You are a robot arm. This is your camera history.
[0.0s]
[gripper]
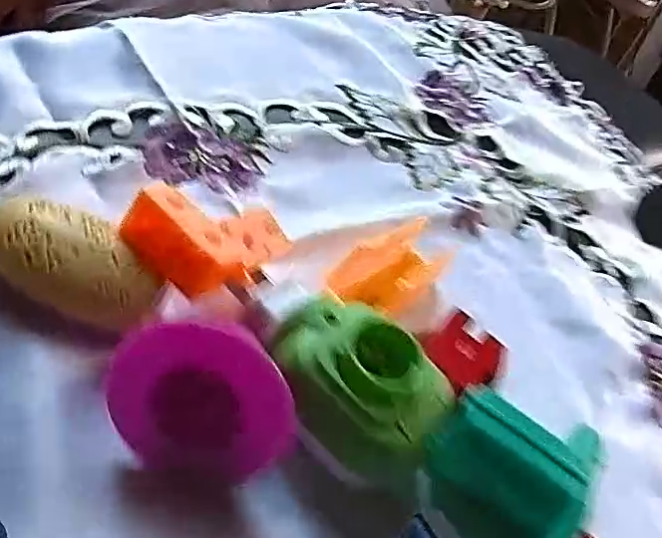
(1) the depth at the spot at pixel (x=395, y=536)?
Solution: Roughly 19.2 centimeters.
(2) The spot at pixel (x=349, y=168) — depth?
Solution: Roughly 31.9 centimeters.
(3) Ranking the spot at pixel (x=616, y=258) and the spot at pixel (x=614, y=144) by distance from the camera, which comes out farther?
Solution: The spot at pixel (x=614, y=144).
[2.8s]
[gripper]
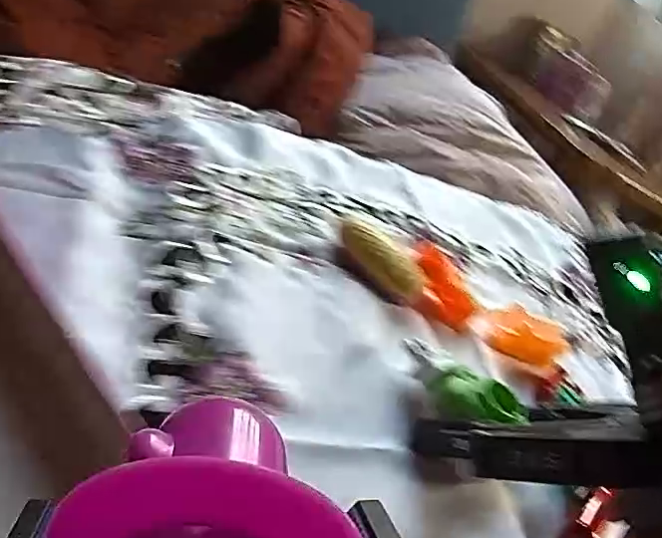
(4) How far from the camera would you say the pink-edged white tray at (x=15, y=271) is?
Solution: Roughly 23.5 centimeters.
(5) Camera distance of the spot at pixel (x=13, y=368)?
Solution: Roughly 22.4 centimeters.
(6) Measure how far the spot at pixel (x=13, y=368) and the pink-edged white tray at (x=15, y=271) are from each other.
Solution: Roughly 4.2 centimeters.
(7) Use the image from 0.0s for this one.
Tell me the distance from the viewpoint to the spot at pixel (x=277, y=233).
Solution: Roughly 24.1 centimeters.
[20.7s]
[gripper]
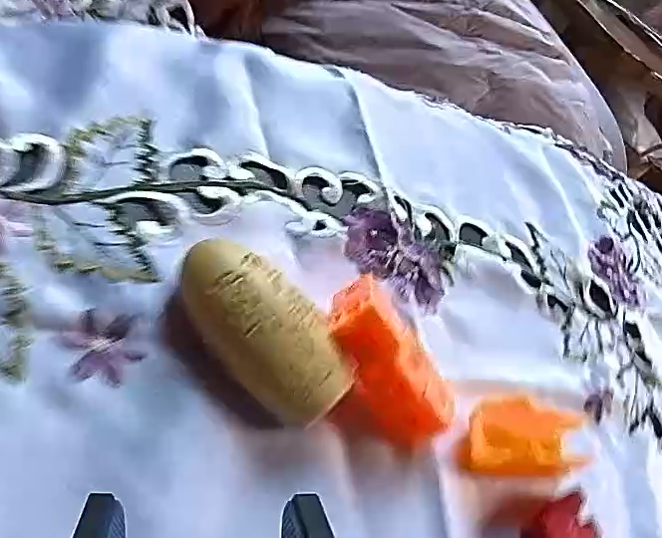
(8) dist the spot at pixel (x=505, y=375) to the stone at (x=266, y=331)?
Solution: Roughly 14.0 centimeters.
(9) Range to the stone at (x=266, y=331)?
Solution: Roughly 19.8 centimeters.
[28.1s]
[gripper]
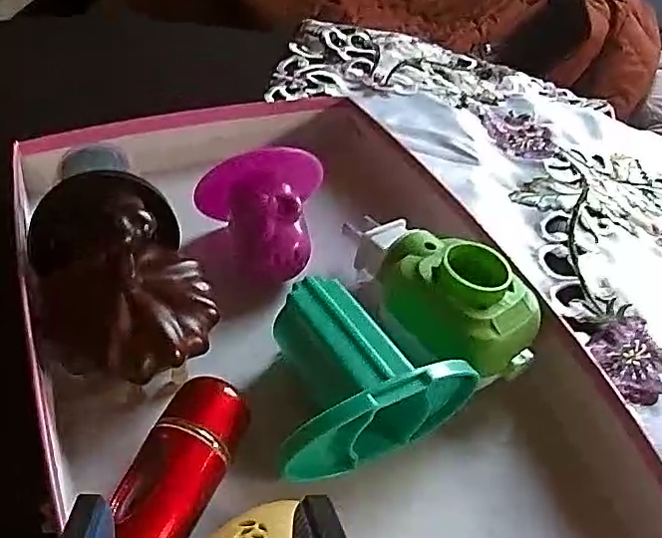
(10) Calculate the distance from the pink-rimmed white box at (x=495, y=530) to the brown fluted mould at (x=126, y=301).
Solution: Roughly 14.4 centimeters.
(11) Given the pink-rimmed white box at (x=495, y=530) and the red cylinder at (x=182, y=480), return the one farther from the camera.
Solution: The pink-rimmed white box.
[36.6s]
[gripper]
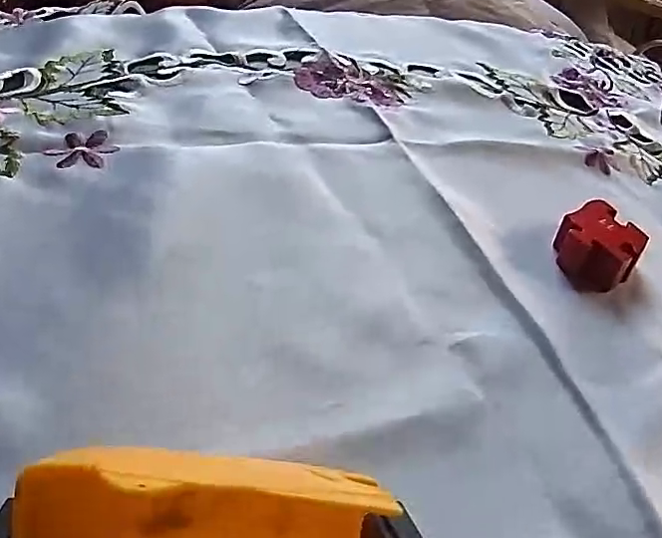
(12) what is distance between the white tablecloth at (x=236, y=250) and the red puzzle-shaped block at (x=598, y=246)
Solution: Roughly 13.7 centimeters.
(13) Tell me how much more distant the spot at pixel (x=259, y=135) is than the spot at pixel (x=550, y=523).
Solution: Roughly 11.8 centimeters.
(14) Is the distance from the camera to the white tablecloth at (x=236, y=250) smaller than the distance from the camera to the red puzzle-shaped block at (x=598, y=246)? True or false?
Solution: True.
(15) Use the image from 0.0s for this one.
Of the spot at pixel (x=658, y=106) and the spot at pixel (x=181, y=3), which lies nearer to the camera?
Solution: The spot at pixel (x=181, y=3).
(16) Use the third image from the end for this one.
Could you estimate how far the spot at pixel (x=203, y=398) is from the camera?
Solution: Roughly 19.6 centimeters.
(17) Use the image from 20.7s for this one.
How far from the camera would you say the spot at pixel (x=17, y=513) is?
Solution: Roughly 14.4 centimeters.
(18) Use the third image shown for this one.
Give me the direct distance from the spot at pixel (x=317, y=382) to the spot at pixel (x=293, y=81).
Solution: Roughly 19.5 centimeters.
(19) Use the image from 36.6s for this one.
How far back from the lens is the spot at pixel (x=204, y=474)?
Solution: Roughly 8.8 centimeters.
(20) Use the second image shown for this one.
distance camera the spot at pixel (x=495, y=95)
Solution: Roughly 126.4 centimeters.
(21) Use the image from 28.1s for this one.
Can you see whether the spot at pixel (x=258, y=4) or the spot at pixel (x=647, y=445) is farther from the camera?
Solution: The spot at pixel (x=258, y=4).
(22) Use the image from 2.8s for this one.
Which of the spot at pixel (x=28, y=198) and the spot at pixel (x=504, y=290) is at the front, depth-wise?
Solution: The spot at pixel (x=28, y=198).
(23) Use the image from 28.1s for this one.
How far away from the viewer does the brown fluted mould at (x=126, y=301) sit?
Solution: Roughly 18.9 centimeters.
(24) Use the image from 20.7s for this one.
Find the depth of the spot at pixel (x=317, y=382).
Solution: Roughly 19.9 centimeters.
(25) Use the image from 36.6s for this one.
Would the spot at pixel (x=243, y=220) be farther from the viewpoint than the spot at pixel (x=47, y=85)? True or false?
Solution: False.
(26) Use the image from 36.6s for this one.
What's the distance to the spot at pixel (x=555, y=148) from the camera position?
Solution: Roughly 31.1 centimeters.
